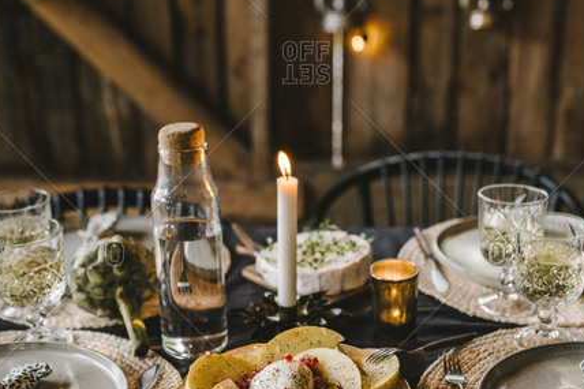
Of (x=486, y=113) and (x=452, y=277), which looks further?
(x=486, y=113)

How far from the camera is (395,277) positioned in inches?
48.1

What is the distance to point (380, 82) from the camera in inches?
119

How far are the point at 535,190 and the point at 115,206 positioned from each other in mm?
1288

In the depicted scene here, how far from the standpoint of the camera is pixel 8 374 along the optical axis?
1.03 metres

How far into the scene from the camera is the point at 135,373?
43.2 inches

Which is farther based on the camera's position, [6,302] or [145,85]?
[145,85]

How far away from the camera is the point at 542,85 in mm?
2962

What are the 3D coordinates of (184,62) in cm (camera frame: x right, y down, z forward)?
(-47, -58, 308)

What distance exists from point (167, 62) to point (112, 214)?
1611mm

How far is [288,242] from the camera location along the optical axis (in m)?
1.13

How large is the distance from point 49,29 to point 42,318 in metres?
2.14

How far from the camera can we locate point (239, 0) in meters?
2.88

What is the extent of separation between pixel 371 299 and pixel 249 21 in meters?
1.86

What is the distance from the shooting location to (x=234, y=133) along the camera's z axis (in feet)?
10.2

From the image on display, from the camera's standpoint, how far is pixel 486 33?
291 centimetres

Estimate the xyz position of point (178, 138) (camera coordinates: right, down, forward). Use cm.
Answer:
(-18, -9, 107)

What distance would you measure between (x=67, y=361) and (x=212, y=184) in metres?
0.36

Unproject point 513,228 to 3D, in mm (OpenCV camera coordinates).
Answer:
(419, 64, 1275)

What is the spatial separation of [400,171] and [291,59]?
121cm

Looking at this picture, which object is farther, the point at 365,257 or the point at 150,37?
the point at 150,37
